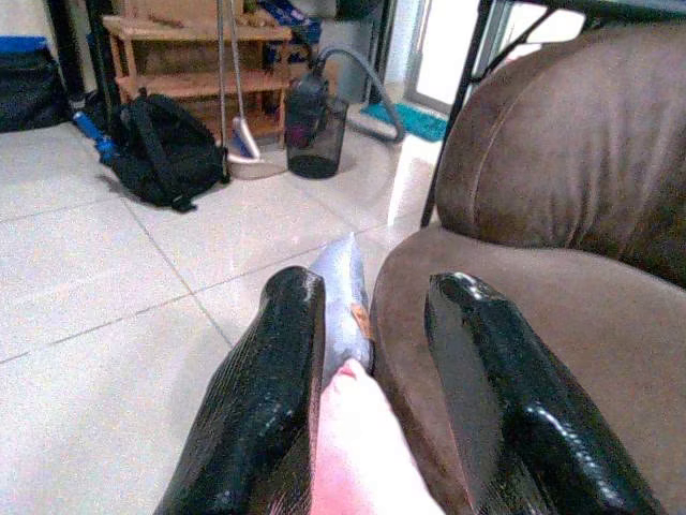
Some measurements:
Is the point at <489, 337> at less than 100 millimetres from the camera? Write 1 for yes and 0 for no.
1
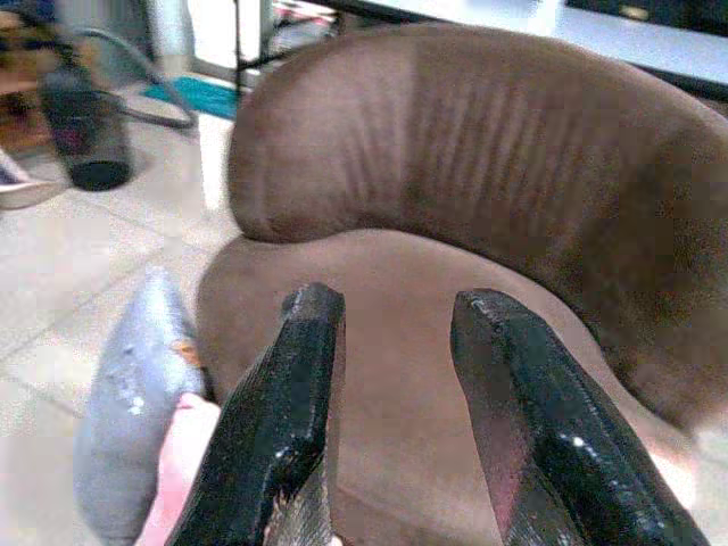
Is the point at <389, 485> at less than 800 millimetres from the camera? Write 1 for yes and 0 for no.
1
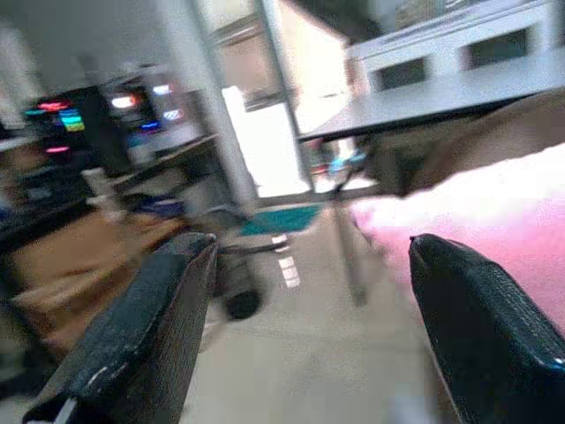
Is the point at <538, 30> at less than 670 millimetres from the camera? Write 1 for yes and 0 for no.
0
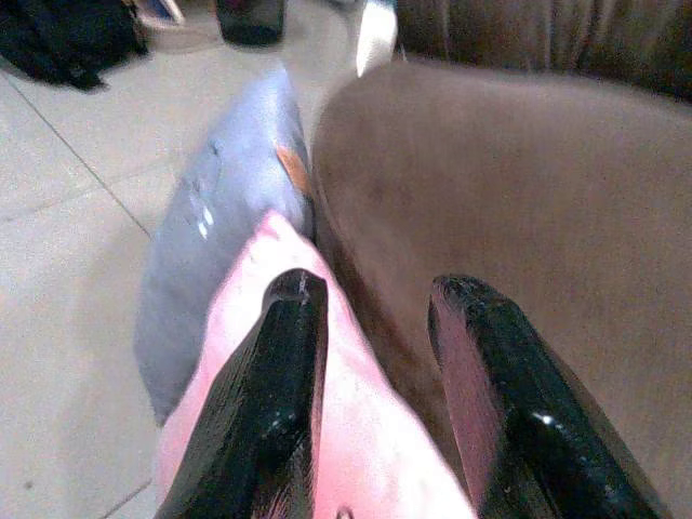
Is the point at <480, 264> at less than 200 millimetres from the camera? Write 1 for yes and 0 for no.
0
